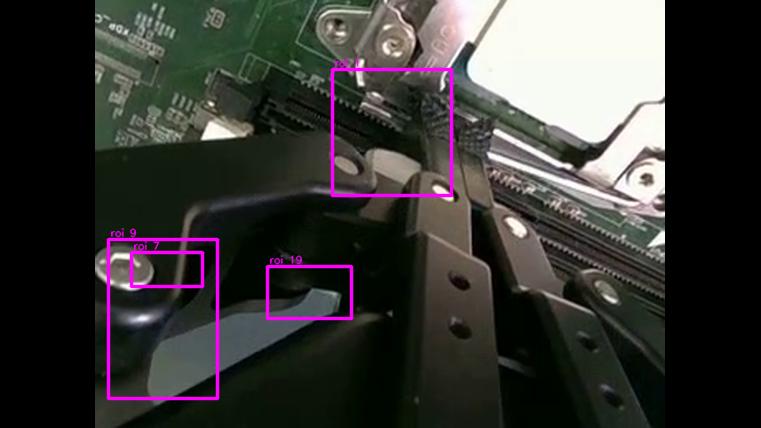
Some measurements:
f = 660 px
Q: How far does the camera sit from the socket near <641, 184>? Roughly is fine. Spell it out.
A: sixteen centimetres
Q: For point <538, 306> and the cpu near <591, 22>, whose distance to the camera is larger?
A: the cpu near <591, 22>
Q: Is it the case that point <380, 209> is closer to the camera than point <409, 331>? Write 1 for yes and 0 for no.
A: 0
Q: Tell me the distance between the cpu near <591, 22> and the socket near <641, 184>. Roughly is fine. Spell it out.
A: five centimetres
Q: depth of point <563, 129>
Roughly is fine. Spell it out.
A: fifteen centimetres
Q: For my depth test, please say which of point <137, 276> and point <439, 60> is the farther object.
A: point <439, 60>
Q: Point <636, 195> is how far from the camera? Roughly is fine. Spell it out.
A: sixteen centimetres
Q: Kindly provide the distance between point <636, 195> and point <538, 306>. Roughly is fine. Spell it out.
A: eight centimetres
